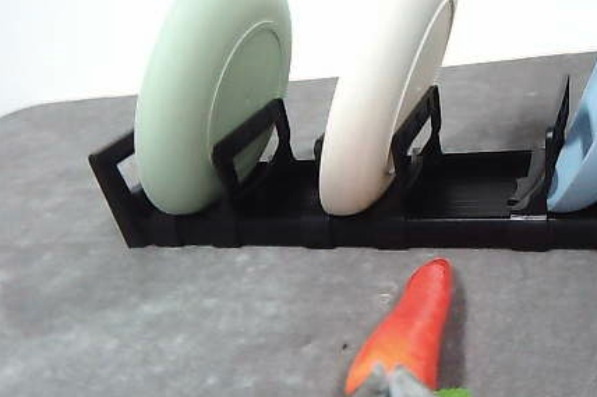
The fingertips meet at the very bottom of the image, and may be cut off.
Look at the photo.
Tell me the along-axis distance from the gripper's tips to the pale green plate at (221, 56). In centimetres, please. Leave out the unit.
30.4

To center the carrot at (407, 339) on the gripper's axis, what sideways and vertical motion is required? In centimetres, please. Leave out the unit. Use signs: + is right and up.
0.9, -6.6

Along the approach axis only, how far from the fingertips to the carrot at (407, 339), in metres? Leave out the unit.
0.144

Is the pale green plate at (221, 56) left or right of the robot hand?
left

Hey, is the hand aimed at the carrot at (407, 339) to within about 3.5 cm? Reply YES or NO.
NO

